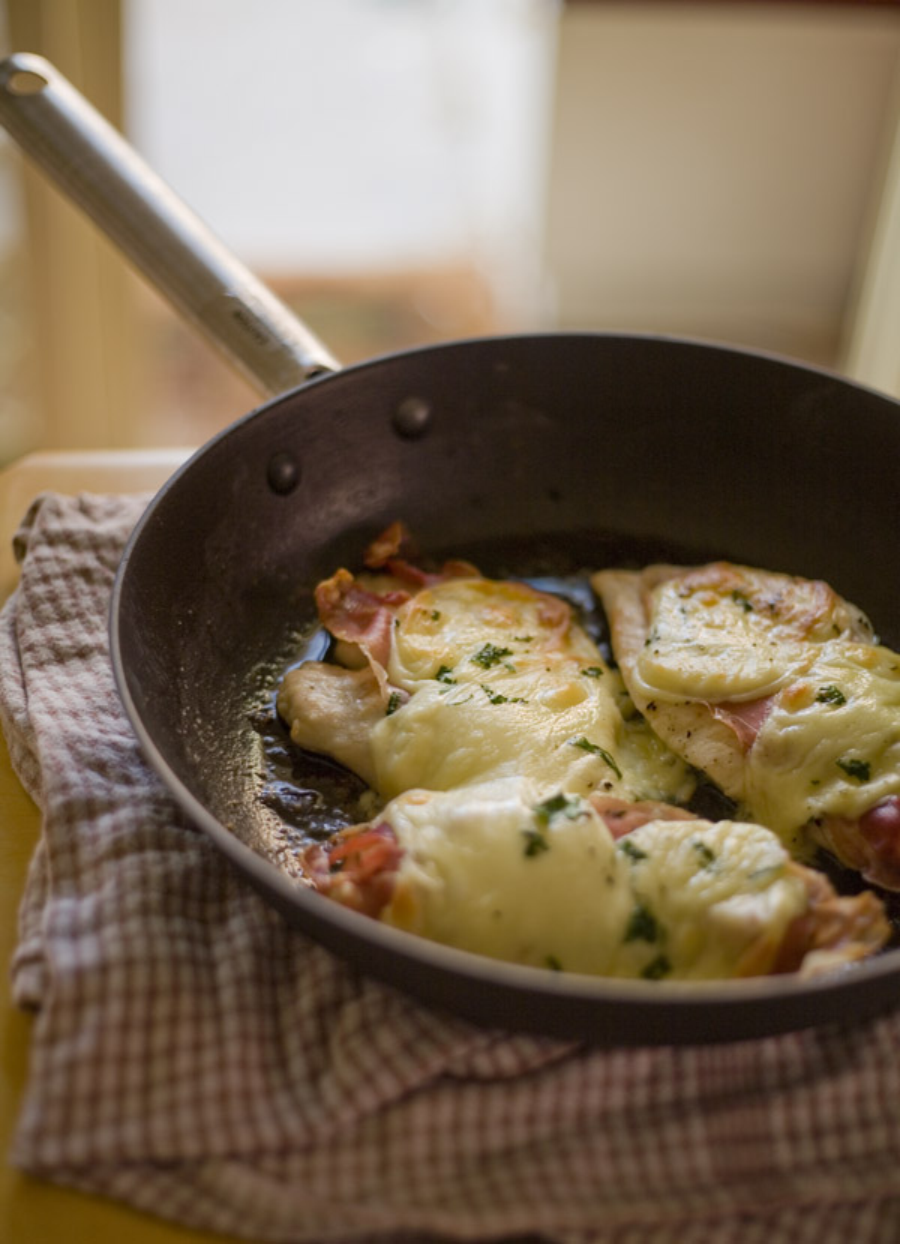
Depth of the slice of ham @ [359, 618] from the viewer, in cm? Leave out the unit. 59.3
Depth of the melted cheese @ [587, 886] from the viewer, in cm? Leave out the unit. 46.2
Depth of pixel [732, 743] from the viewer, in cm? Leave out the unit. 54.3
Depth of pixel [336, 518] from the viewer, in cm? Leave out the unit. 63.7
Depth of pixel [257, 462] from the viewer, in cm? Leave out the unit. 60.4
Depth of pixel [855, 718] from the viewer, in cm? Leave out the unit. 52.8
